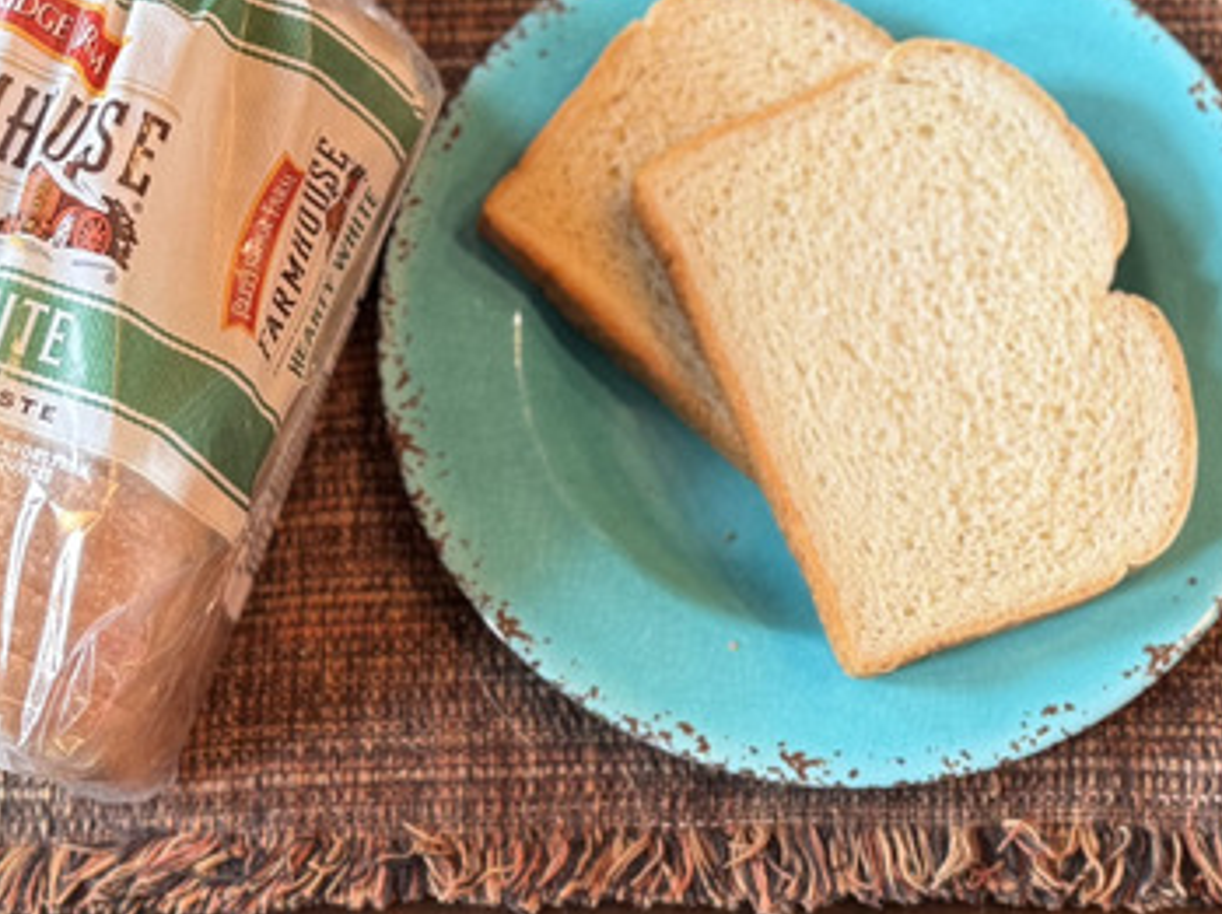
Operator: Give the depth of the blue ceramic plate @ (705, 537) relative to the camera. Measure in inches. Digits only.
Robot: 28.3
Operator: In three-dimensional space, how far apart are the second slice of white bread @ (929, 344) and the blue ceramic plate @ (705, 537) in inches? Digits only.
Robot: 2.9
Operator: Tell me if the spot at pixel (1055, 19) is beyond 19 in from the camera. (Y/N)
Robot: Y
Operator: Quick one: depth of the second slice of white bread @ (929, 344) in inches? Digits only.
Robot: 27.5
